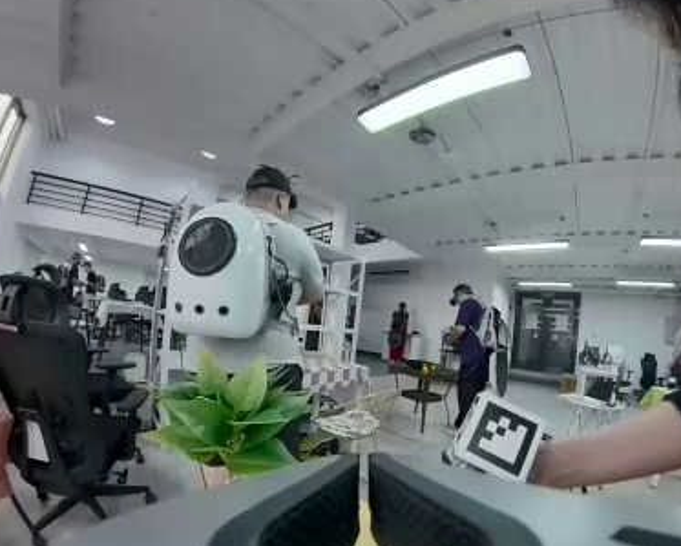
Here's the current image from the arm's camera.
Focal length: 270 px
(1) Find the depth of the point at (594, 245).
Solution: Estimated at 360 cm.
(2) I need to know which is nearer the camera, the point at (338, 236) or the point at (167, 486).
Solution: The closer one is the point at (167, 486).
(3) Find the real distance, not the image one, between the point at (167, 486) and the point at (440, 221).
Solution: That's roughly 451 cm.
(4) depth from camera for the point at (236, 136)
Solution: Roughly 283 cm from the viewpoint.
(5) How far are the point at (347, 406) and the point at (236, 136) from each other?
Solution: Best guess: 289 cm.
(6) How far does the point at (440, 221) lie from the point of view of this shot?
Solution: 423 cm or so.
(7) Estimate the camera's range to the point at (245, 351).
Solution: It's about 94 cm away.
